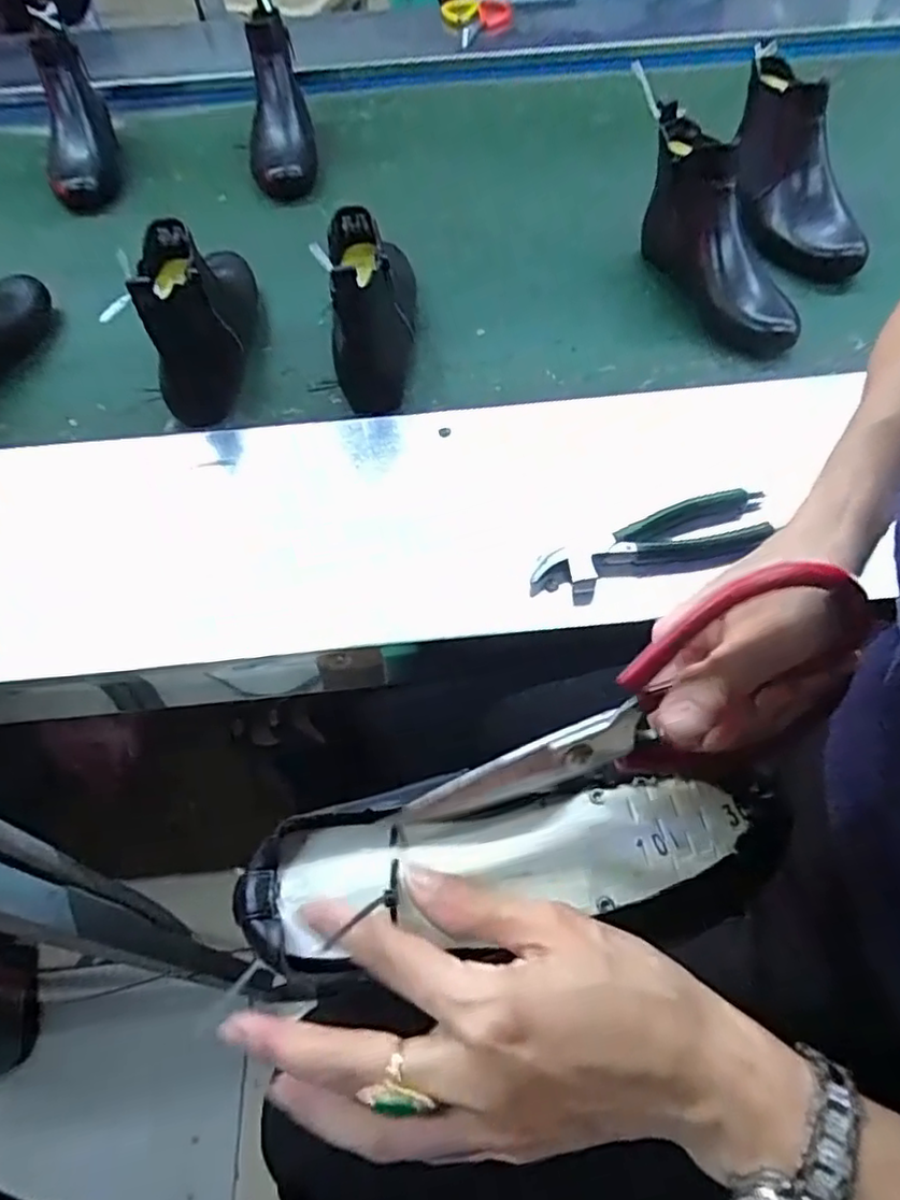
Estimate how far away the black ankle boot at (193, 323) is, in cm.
64.5
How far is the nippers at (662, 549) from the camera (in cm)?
51.1
